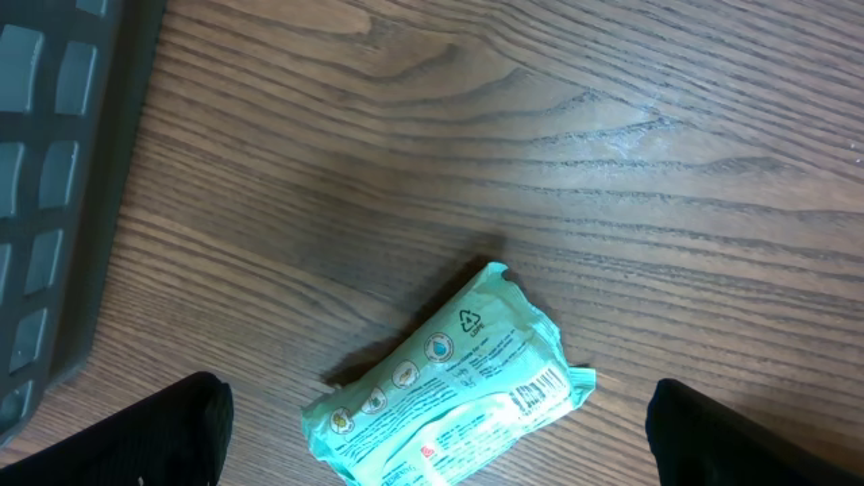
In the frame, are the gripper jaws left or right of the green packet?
left

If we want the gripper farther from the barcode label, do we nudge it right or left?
left

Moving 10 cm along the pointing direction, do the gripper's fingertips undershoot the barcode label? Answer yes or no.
no

